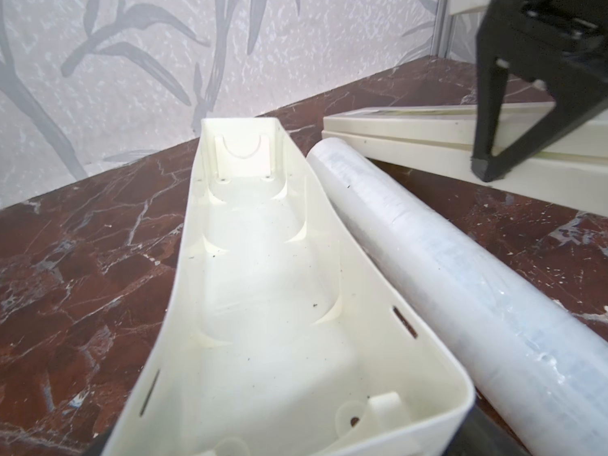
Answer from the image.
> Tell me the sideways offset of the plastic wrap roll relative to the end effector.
11.6 centimetres to the right
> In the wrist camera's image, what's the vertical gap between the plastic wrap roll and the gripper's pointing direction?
2.0 centimetres down
